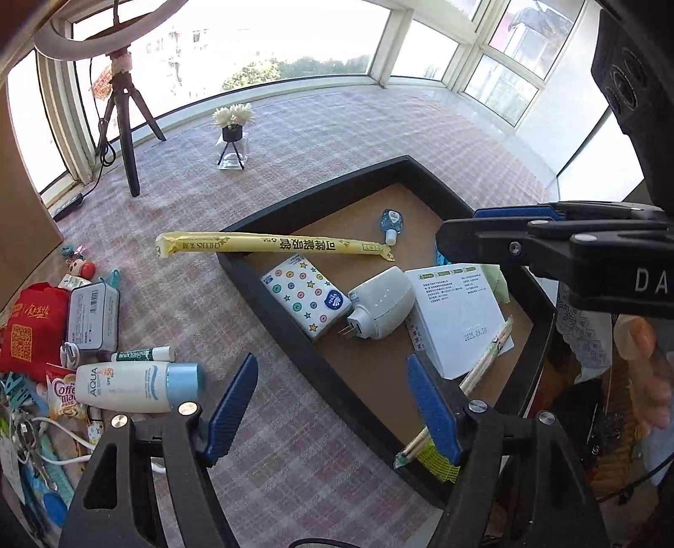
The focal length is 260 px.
What distance is pixel (202,189) from the camera at?

309mm.

What is the distance between the camera and pixel (188,387)?

177mm.

Which is the more faraway one, pixel (226,427) or pixel (367,434)?

Pixel (367,434).

How far is pixel (367,434) from pixel (465,213)?

324mm.

From this vantage point, how far off is pixel (384,158)?

432mm.

how far away is pixel (363,122) from the camera in this shot

495mm.

